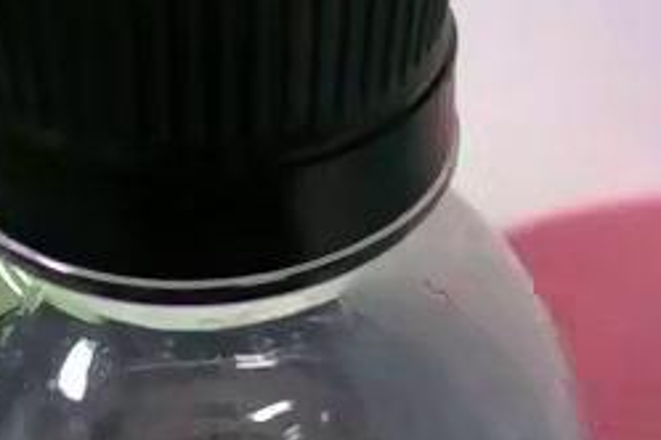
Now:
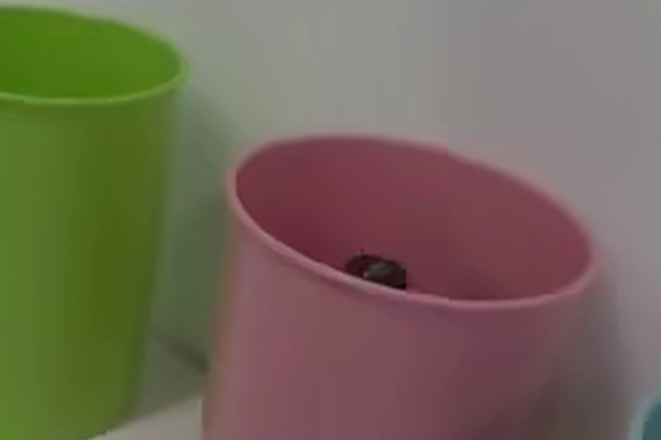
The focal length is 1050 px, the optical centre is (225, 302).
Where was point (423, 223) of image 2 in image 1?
out of view
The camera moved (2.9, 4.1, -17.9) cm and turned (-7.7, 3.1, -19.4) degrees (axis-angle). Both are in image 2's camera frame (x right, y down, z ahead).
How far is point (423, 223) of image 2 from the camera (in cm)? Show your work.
Match in image 1: out of view, so can't triangulate
Depth by eye ~ 53.3 cm
